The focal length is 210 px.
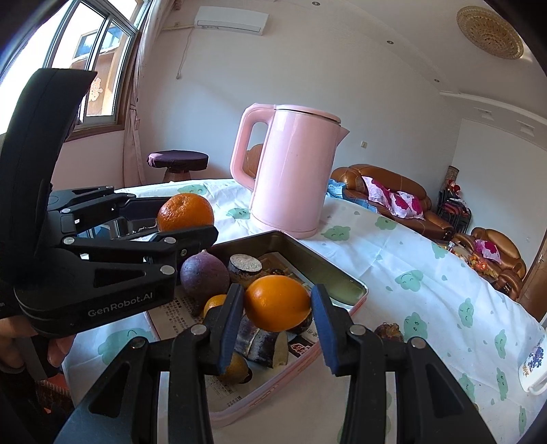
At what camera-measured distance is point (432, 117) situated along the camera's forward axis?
99.92 inches

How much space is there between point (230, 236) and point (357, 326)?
281mm

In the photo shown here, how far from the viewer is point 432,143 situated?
278.1cm

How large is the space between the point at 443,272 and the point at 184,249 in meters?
0.428

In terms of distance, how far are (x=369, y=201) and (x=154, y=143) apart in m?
2.468

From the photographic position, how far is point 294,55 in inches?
70.90

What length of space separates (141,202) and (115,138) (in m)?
2.070

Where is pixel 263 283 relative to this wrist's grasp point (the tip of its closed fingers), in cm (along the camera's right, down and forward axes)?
(-0.8, -0.9, -0.9)

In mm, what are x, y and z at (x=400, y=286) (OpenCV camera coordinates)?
(212, 87, 304)

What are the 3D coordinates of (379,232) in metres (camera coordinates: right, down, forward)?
(0.211, -0.006, 0.393)

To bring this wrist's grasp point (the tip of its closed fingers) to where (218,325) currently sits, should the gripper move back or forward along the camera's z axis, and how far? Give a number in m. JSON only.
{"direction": "back", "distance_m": 0.048}

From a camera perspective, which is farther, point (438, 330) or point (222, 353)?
point (438, 330)

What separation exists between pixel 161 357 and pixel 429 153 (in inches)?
168.28

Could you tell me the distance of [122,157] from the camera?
1625 mm

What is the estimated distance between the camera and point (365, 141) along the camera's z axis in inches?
100.16

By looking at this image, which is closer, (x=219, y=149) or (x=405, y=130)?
(x=219, y=149)

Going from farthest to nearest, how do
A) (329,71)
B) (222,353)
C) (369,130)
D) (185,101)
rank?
(369,130) → (329,71) → (185,101) → (222,353)

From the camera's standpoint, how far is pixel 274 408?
4.78 inches

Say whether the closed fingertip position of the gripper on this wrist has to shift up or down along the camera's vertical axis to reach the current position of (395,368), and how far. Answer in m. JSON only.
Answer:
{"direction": "down", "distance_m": 0.017}

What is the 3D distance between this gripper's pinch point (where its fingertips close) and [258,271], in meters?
0.093

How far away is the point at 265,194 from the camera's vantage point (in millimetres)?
369

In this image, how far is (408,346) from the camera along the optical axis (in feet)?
0.202

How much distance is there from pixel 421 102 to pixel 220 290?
4.047 m

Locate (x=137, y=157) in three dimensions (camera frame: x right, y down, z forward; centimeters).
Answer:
(-144.6, -81.2, 174.7)

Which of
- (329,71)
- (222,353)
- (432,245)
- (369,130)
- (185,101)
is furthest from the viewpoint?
(369,130)

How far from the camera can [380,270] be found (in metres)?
0.337

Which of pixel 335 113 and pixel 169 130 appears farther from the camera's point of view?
pixel 335 113
